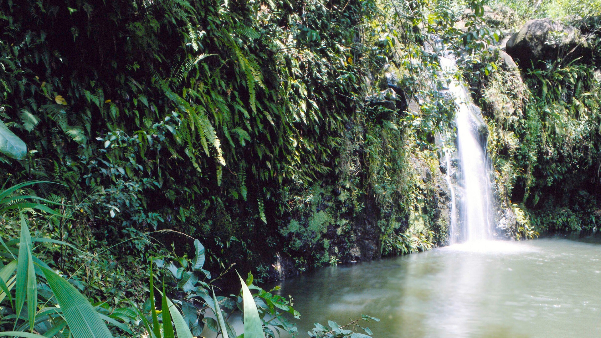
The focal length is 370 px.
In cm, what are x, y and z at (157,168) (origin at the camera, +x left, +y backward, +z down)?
(158, -402, -1)

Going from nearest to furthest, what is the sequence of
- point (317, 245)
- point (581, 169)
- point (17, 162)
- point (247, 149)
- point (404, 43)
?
point (17, 162)
point (247, 149)
point (317, 245)
point (404, 43)
point (581, 169)

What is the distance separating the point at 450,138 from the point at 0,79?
697 cm

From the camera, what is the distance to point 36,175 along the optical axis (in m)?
3.04

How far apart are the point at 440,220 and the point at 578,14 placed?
8380 millimetres

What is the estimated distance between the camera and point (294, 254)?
19.0ft

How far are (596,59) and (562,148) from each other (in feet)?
10.9

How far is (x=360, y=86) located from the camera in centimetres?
685

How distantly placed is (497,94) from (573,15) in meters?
4.19

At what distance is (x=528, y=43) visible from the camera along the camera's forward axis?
10469mm

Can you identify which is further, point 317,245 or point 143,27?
point 317,245

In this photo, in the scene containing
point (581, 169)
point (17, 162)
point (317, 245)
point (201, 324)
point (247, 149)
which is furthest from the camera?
point (581, 169)

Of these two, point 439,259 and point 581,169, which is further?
point 581,169

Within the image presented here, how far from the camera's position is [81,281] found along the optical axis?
7.05ft

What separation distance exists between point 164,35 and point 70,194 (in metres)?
2.15

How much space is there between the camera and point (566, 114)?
1056 centimetres

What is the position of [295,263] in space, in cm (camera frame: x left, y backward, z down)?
(8, -578, 150)

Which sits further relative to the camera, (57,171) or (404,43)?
(404,43)

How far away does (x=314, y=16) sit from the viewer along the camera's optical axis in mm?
5684

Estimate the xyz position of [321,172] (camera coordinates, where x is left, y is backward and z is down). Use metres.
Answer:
(-0.35, -6.06, 0.05)

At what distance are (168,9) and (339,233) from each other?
426cm

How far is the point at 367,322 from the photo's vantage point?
13.4 feet

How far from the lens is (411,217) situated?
7492 millimetres
